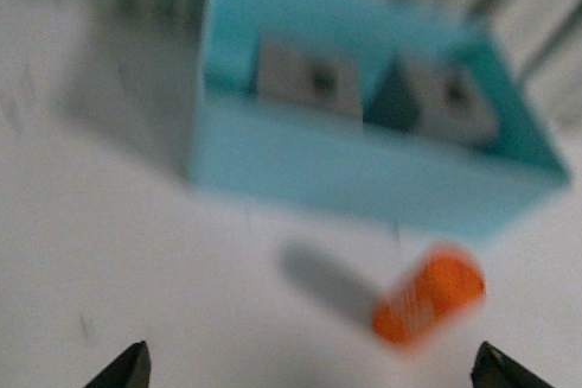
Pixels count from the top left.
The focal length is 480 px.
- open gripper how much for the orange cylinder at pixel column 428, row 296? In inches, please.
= 1.6
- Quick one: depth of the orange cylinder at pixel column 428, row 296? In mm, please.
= 325
